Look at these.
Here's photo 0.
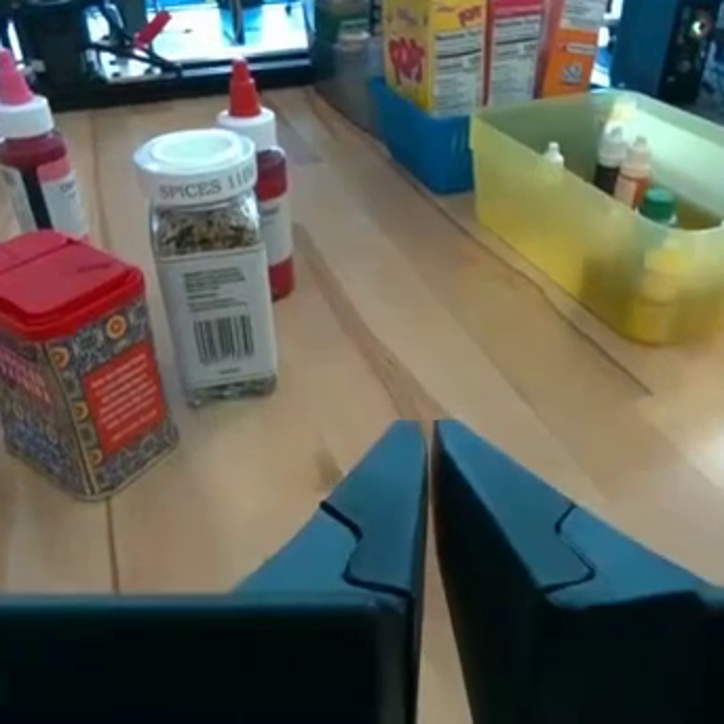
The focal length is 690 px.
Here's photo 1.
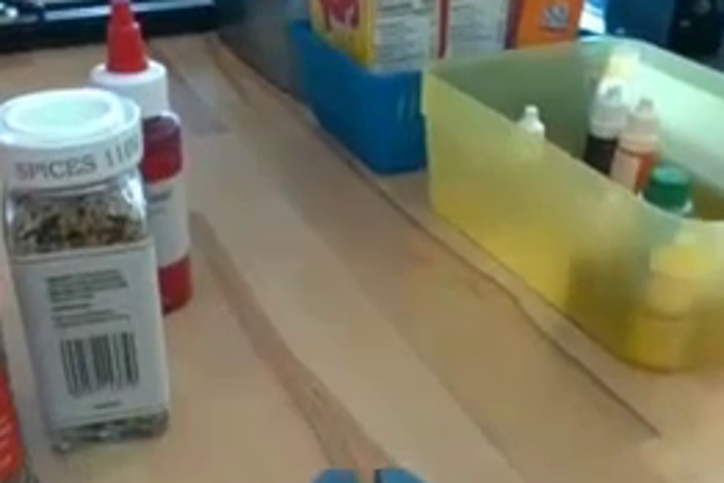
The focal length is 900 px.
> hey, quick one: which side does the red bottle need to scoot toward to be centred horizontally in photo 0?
Right
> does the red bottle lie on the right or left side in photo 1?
Left
